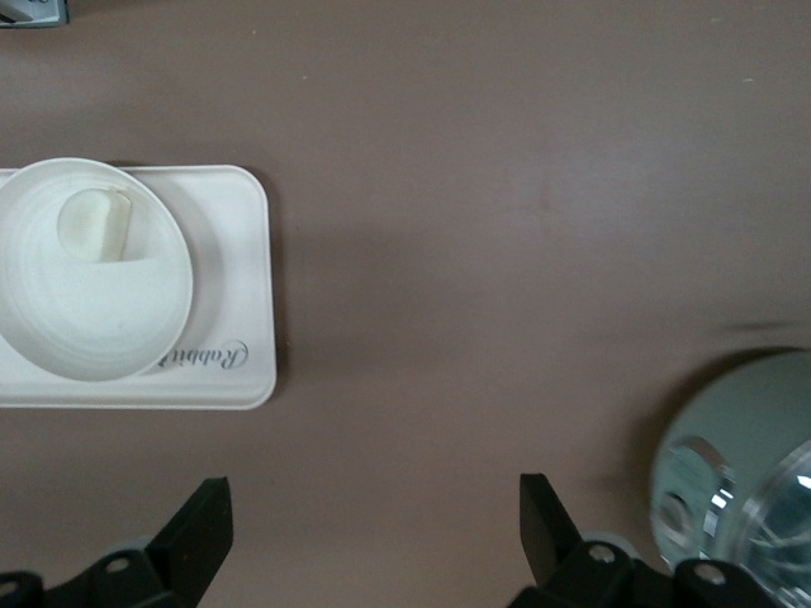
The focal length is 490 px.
Q1. Tell me how the hand must move, in its own frame, to be at the tray near (x=241, y=317). Not visible? Then just say "missing".
A1. left 5.5 inches / up 0.6 inches / forward 11.5 inches

